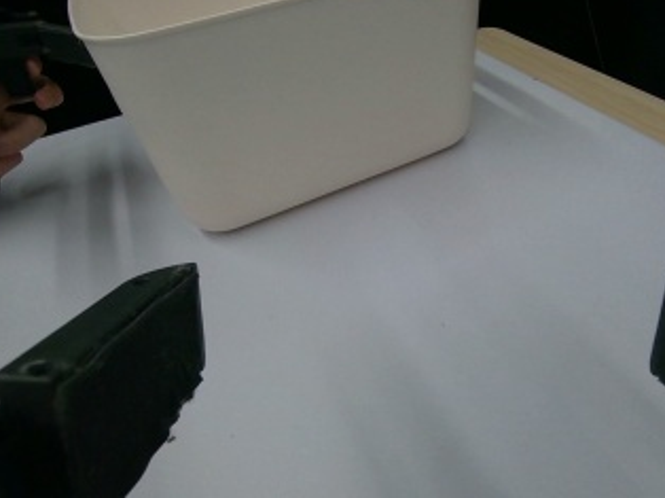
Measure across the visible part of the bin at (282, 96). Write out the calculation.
True size ≈ 24.1 cm
Opposite edges: (121, 110), (469, 110)
Size in pixels = 469 - 121 = 348 px
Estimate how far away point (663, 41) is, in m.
1.165
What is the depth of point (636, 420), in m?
0.211
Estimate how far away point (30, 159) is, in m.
0.469
